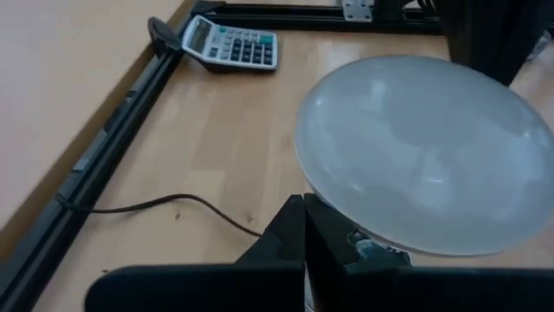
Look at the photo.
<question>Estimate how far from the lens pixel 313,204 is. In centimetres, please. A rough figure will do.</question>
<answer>~10 cm</answer>
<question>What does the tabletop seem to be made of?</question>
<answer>It seems to be made of light-coloured wood.</answer>
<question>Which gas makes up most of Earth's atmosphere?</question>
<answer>Nitrogen</answer>
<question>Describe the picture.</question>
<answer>A robot's or hand-held gripper's view shows a light tabletop edged with dark rails, with a calculator near the back, a thin dark cable, and a large pale, rounded object on the right.</answer>
